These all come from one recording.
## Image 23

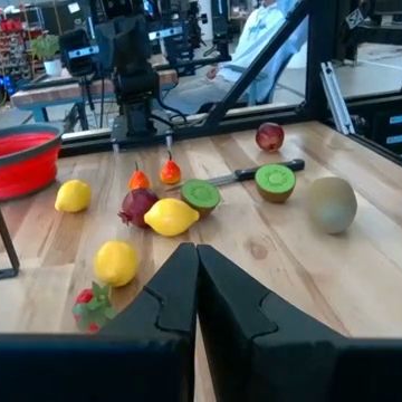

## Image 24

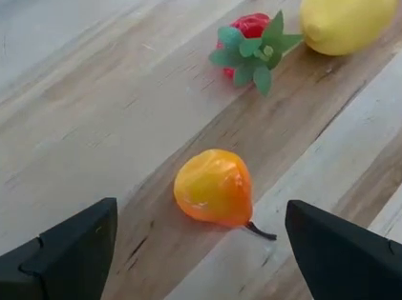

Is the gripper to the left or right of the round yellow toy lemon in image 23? right
